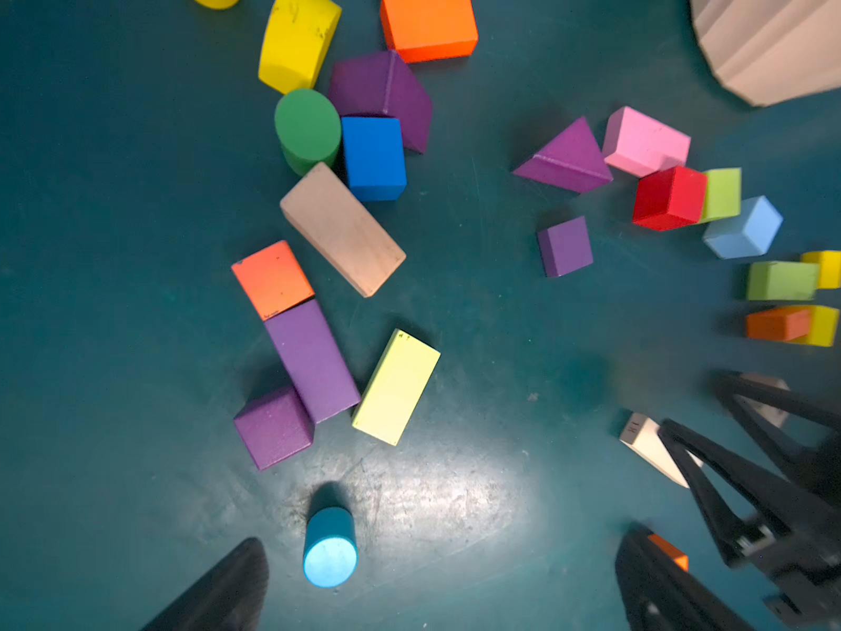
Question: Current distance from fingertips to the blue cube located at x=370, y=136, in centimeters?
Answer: 17.1

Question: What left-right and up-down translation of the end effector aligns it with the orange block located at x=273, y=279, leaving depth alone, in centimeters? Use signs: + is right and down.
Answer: [-8.7, -3.2]

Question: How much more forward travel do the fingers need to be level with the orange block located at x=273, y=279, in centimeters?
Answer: 11.7

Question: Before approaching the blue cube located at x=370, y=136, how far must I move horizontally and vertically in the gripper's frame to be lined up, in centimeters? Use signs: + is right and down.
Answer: [-3.4, -9.4]

